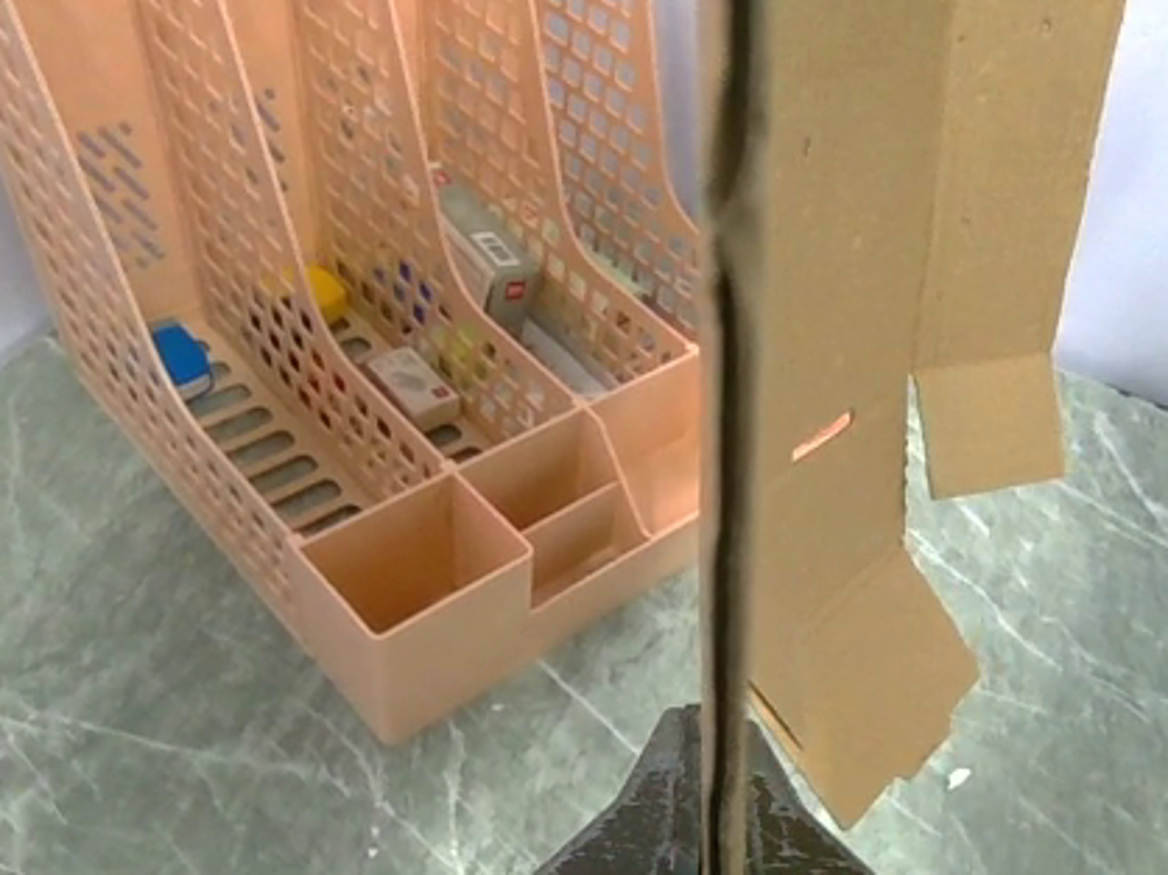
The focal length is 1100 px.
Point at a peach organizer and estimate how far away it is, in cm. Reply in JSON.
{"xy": [216, 121], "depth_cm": 52.2}
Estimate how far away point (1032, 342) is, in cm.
31.1
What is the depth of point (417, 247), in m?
0.607
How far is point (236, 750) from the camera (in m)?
0.504
